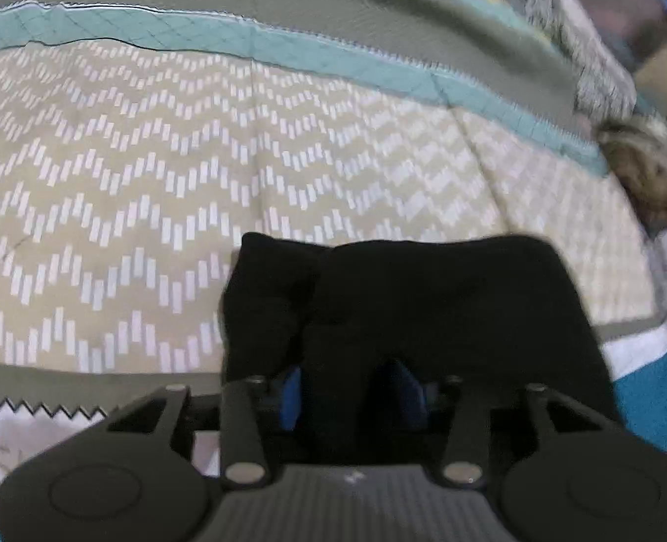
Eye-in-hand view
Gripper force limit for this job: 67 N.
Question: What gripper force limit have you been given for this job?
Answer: 67 N

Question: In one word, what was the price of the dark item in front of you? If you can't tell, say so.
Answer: Unknown

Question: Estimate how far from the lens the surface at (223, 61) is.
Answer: 0.267m

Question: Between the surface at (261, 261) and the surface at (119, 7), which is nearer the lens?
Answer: The surface at (261, 261)

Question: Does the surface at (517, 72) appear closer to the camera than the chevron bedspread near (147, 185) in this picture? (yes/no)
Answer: No

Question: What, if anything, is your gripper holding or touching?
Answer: It appears to be touching or gripping a piece of black fabric.

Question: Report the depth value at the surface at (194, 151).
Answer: 0.209m

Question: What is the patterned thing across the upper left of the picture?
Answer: It is a beige cloth or bedspread with a white zigzag pattern.

